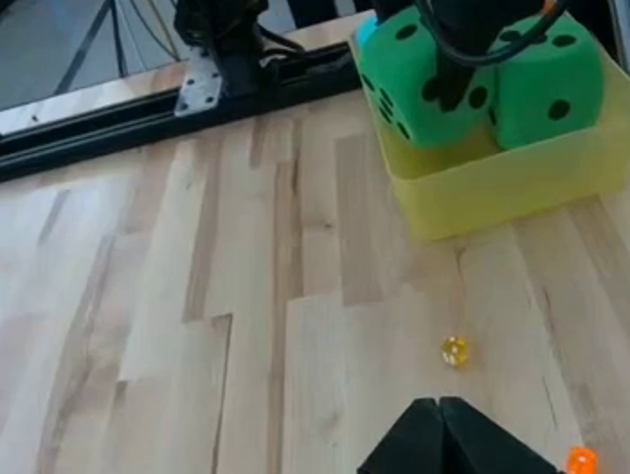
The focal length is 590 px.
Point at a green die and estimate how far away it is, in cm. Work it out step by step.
Location: (548, 105)
Opposite edges: (500, 94), (600, 64)
Size in the image = sqrt((600 - 500)^2 + (94 - 64)^2) = 104 px
Actual size: about 7.1 cm
Distance = focal length * actual size / size in the image = 590 * 7.1 / 104 = 40.3 cm
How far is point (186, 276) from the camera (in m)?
0.489
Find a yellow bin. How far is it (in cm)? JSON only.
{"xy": [467, 186], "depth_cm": 40.1}
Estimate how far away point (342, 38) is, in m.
0.684
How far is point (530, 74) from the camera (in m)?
0.396
